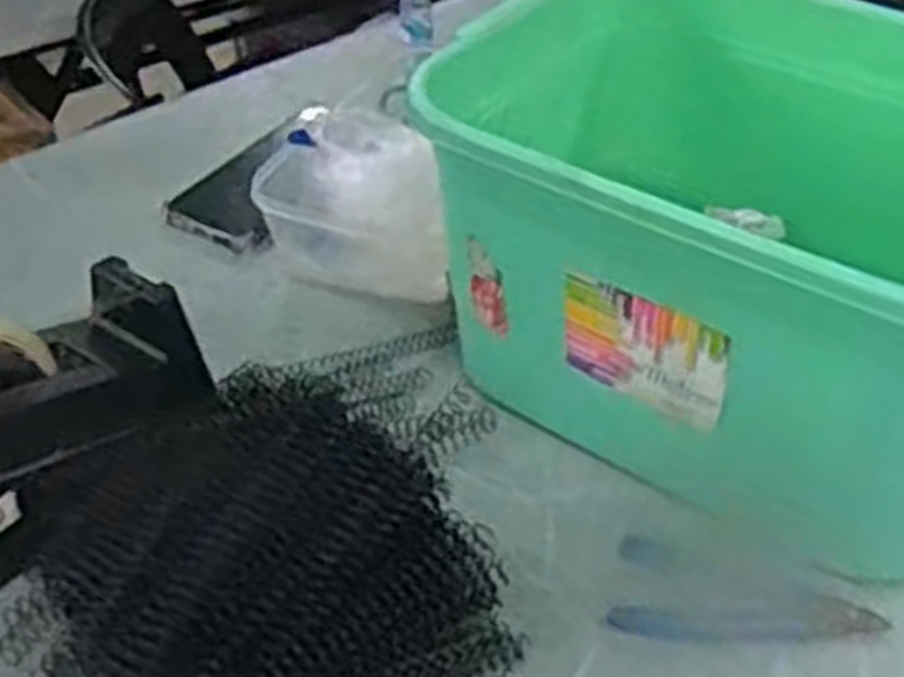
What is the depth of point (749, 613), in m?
0.564
